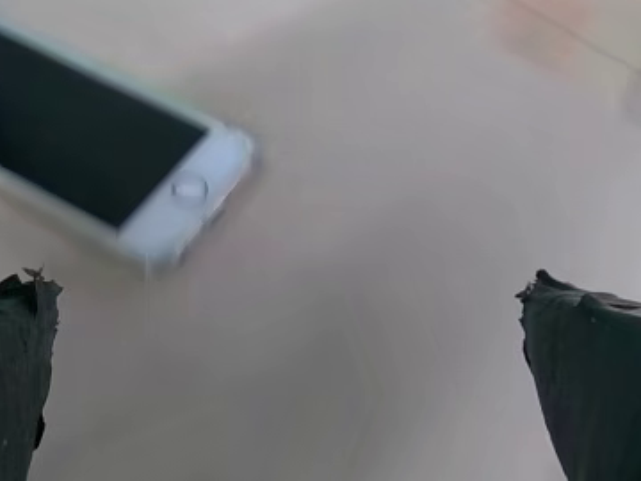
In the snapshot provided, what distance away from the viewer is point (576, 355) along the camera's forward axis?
9.3 cm

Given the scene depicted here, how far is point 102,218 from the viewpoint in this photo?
0.195m

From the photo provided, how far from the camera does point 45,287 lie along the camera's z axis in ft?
0.325

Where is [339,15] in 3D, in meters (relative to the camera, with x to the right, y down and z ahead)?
(0.007, -0.087, 0.275)

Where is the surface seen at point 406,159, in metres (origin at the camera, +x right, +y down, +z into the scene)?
(0.027, -0.026, 0.229)

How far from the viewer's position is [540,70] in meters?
0.274

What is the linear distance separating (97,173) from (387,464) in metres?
0.116

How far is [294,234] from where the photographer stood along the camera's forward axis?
20.3cm

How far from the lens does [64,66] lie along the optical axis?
0.744ft

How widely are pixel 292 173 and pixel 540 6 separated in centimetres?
15.1

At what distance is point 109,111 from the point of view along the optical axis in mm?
218

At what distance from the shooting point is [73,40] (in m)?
0.243

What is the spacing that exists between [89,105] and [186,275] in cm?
7.1

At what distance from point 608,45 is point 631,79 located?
21mm

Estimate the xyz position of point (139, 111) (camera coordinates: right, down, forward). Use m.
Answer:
(-0.058, -0.041, 0.221)

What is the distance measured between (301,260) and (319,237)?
10 mm

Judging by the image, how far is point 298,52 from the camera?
25.6cm

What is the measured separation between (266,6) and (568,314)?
0.687ft
